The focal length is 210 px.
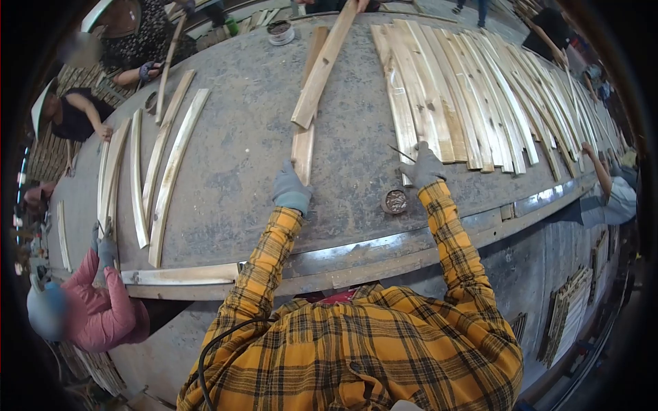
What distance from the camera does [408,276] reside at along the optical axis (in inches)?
48.22

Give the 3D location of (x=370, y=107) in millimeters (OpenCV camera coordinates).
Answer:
(106, -272, 528)

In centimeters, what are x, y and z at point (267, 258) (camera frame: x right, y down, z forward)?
(-11.7, 9.4, 36.4)

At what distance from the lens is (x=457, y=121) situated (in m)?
0.493

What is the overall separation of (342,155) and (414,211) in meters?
0.229

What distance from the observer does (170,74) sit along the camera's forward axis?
0.561 m

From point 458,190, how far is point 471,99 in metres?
0.312

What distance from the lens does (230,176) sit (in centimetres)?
52.1

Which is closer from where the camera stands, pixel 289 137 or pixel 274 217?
pixel 274 217

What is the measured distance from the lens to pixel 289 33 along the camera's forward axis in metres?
0.518

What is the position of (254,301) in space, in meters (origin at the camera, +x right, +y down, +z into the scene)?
(-0.138, 0.170, 0.332)

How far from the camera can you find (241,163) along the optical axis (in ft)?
1.720

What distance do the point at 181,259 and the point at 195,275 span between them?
0.289 feet

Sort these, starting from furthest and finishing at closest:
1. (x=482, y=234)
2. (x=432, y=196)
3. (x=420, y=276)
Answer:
(x=420, y=276), (x=482, y=234), (x=432, y=196)

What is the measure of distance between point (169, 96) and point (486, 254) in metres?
2.065

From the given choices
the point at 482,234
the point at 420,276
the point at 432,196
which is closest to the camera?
the point at 432,196

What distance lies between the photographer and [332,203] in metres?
0.511

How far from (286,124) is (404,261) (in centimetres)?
46.7

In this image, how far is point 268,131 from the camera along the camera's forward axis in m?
0.530

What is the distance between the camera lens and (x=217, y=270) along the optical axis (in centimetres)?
46.7

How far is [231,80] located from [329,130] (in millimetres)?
390

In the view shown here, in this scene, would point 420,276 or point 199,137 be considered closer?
point 199,137

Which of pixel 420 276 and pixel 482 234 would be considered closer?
pixel 482 234
